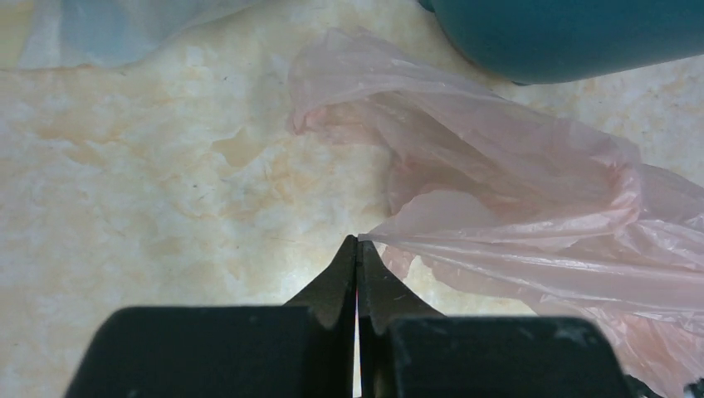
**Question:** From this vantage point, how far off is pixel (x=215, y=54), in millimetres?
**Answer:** About 285 millimetres

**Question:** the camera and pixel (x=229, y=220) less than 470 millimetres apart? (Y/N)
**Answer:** Y

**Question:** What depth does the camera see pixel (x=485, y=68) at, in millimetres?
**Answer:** About 312 millimetres

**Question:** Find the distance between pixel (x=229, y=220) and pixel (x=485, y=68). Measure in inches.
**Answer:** About 10.1 inches

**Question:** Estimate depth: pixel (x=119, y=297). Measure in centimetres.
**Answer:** About 28.6 centimetres

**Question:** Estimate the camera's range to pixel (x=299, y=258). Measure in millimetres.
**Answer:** About 315 millimetres

